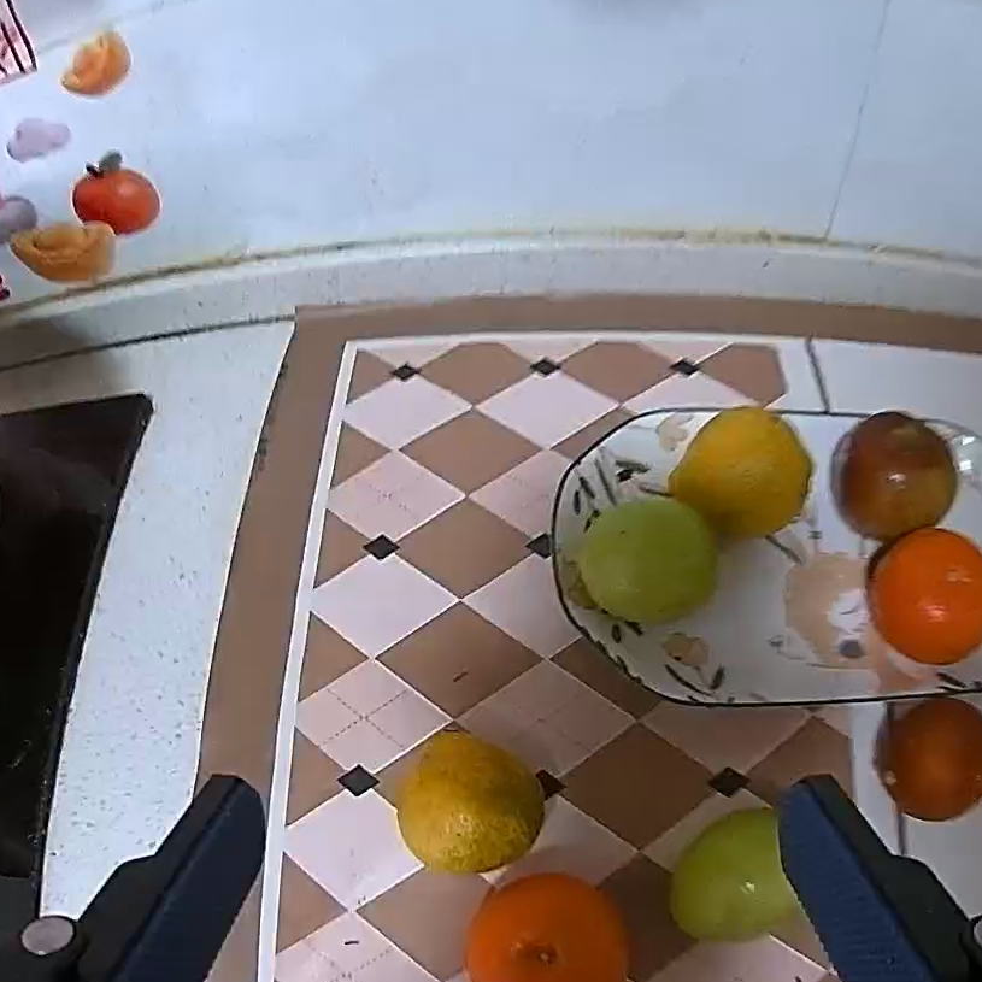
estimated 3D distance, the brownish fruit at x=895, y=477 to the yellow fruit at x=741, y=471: 7.7 cm.
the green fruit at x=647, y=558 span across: 6.0 cm.
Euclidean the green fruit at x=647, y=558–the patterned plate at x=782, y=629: 8.7 cm.
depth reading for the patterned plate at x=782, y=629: 33.9 cm.
